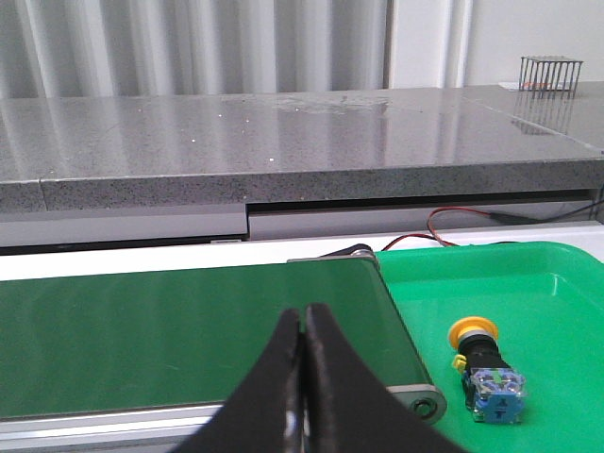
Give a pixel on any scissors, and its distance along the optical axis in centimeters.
This photo doesn't show any scissors.
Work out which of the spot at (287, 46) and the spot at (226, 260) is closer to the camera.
the spot at (226, 260)
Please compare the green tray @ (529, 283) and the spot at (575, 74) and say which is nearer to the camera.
the green tray @ (529, 283)
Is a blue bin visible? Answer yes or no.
no
